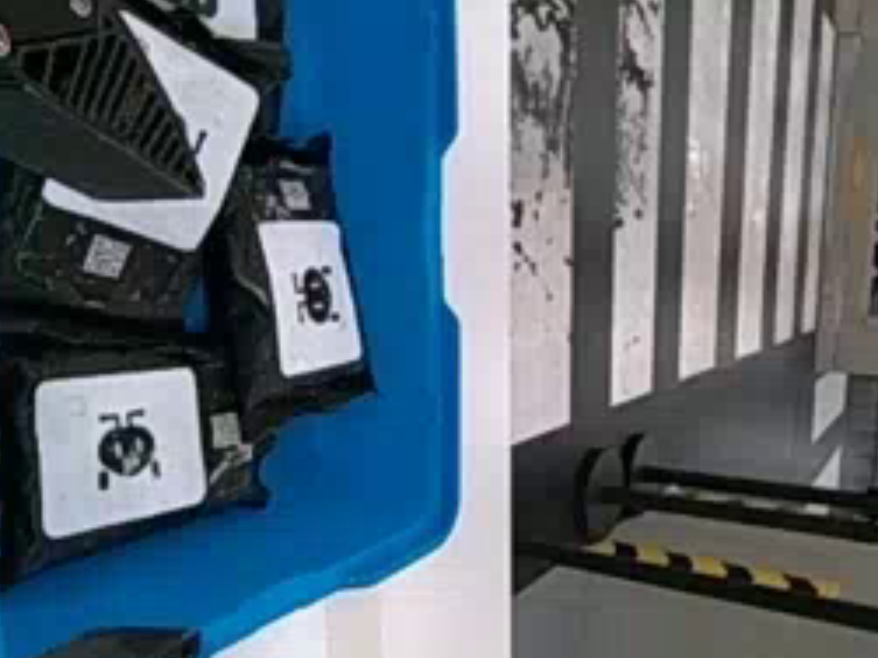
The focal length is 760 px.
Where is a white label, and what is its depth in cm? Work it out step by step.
Position in the image: (117, 425)
Endpoints: (40, 460), (201, 446)
Span in pixels = √((201 − 40)² + (460 − 446)²) = 162 px
True span ≈ 6.2 cm
Distance = focal length × true span ÷ span in pixels = 760 × 6.2 ÷ 162 = 29.1 cm
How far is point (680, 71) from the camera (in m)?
2.939
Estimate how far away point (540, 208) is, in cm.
212.0
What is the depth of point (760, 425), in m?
4.691
